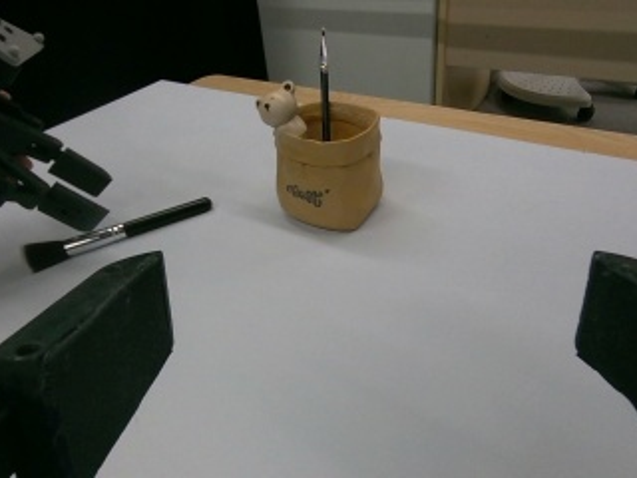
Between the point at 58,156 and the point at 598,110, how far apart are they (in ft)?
6.617

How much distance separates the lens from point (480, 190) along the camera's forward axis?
13.99 inches

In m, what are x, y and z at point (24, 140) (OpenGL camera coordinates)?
(-0.214, 0.072, -0.321)

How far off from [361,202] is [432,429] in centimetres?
16.7

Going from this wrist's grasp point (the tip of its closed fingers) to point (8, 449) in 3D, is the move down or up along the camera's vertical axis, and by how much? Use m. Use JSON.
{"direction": "down", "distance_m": 0.022}

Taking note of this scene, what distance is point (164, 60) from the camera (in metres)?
1.375

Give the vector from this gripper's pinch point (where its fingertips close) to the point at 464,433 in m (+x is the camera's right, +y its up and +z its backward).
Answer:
(0.056, -0.085, -0.089)

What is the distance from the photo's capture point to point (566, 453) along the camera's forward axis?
188 millimetres

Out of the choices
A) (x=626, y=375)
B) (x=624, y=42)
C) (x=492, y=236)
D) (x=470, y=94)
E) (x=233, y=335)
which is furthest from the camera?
(x=470, y=94)

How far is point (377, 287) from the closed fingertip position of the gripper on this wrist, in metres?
0.175

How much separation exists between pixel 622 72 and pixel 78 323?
153.4 centimetres

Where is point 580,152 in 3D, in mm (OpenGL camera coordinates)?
(240, 80, -386)

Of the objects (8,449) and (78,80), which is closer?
(8,449)

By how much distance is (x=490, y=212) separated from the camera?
33.2 cm

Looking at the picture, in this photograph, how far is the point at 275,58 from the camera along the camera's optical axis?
5.978ft

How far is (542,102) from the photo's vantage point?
5.629 ft

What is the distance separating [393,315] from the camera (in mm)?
262

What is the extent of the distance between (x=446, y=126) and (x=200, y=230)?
308mm

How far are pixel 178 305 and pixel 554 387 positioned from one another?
0.752ft

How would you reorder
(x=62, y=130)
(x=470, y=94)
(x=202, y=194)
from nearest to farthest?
1. (x=202, y=194)
2. (x=62, y=130)
3. (x=470, y=94)

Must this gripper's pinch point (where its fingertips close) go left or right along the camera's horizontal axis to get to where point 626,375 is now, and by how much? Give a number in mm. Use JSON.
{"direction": "right", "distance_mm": 46}

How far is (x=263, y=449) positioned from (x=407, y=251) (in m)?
0.162

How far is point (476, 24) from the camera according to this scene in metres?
1.351

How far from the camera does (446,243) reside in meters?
0.309

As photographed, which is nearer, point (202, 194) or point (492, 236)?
point (492, 236)

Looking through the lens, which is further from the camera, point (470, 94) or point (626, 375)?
point (470, 94)

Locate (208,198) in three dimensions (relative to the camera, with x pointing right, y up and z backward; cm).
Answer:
(-10.0, 3.7, -39.6)
